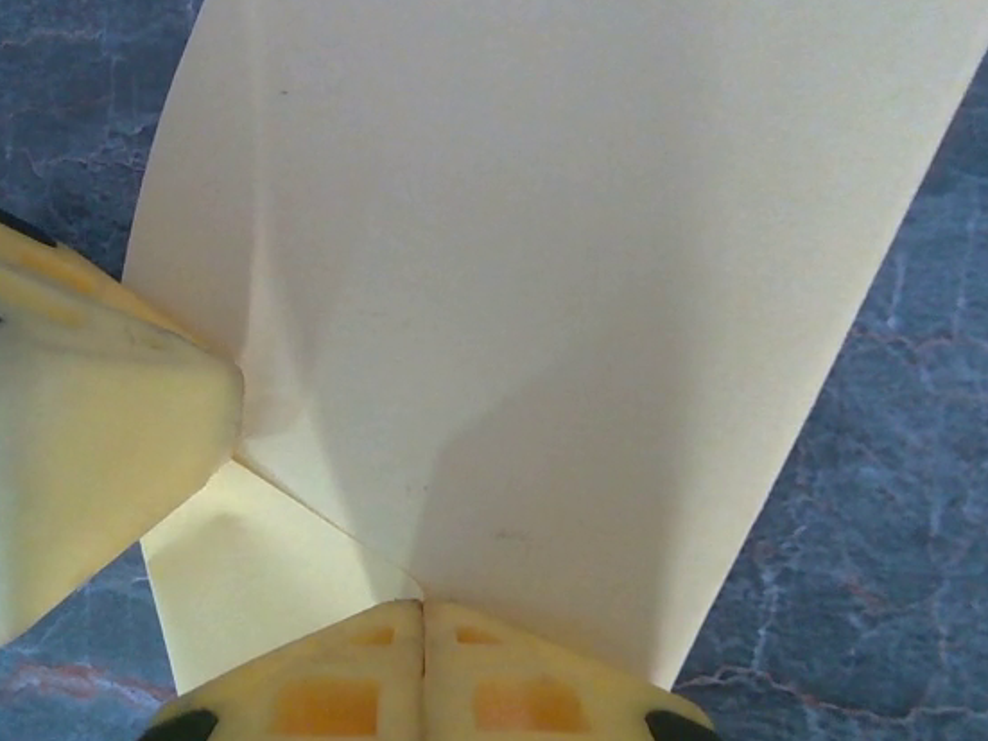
Operator: The paper at 531,225: how far above or below the gripper axis, as the wrist camera sees it?
Robot: Shift 5.0 cm up to line up.
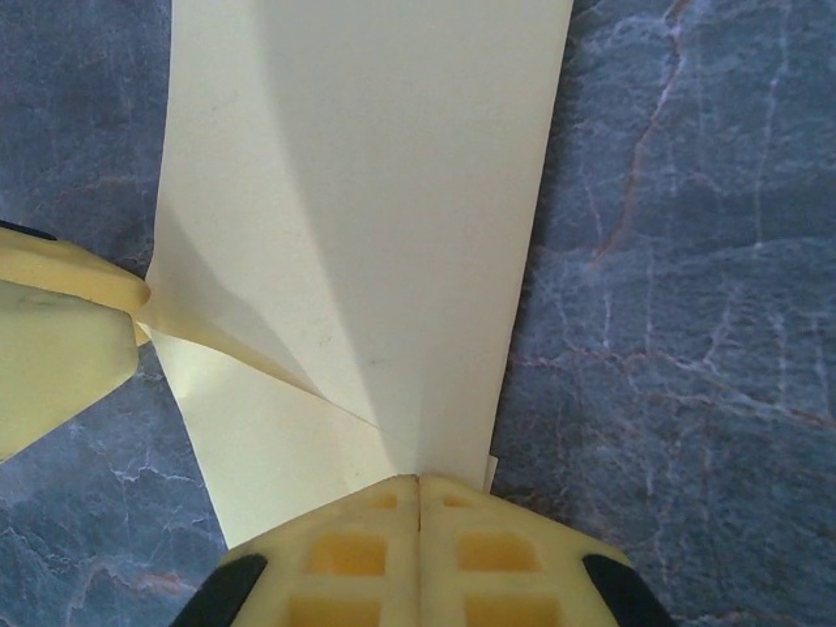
Operator: The paper at 355,144: how far above or below the gripper axis, as the wrist camera sees it?
Robot: Shift 5.8 cm up to line up.
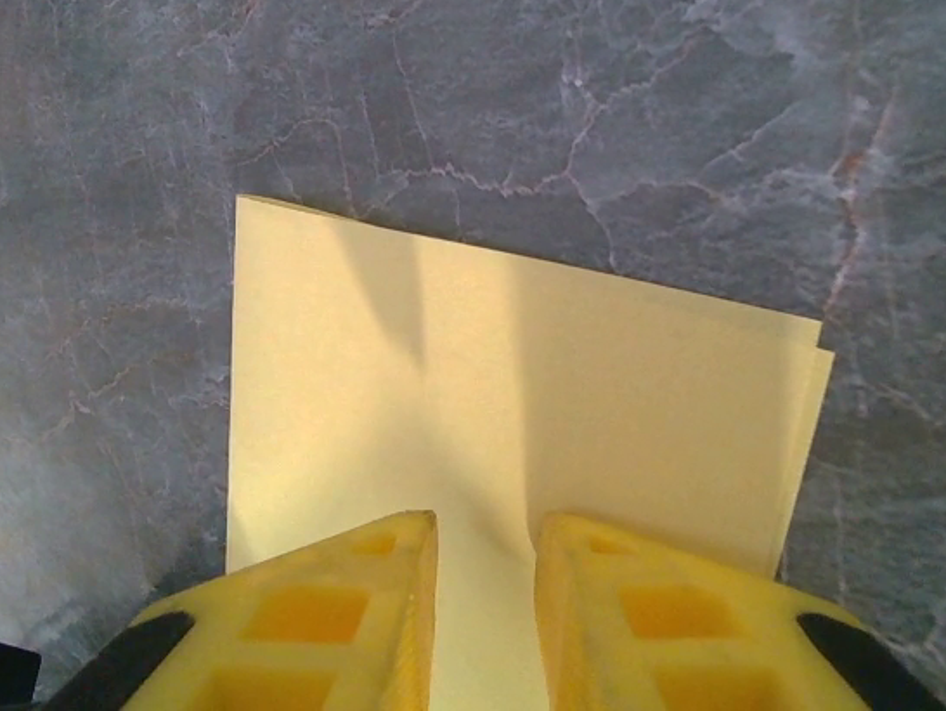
Operator: The paper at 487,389: how far above or below the gripper axis, as the wrist camera sees it?
Robot: Shift 1.8 cm up to line up.
